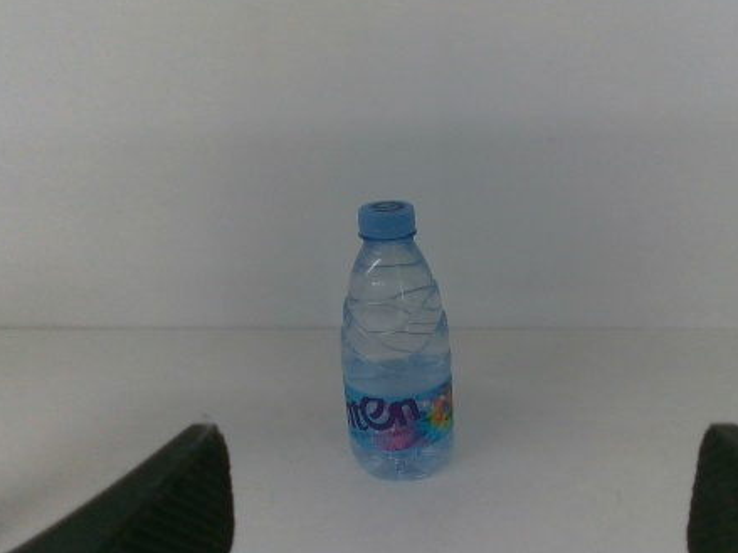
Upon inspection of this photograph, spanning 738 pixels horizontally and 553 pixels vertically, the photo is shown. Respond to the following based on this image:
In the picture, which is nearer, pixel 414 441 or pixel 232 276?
pixel 414 441

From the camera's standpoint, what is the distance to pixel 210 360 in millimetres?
631

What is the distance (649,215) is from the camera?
59.1cm

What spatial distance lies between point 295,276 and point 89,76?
0.748 ft

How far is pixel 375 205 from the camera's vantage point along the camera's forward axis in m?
0.427

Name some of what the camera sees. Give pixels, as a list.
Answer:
- water bottle (395, 347)

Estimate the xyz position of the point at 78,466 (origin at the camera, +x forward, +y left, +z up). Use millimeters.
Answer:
(496, 185, -121)

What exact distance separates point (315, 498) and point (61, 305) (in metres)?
0.379

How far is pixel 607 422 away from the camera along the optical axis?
0.501m

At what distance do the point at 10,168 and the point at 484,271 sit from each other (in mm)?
412

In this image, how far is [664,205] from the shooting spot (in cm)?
58.6

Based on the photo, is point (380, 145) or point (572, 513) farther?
point (380, 145)

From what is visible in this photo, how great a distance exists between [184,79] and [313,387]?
0.263m

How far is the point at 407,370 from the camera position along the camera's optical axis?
429 millimetres

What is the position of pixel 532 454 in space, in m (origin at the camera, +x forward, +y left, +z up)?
(0.473, -0.103, -0.112)

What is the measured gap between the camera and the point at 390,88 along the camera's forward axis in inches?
23.13

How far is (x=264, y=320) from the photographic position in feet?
2.245

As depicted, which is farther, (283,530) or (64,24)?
(64,24)
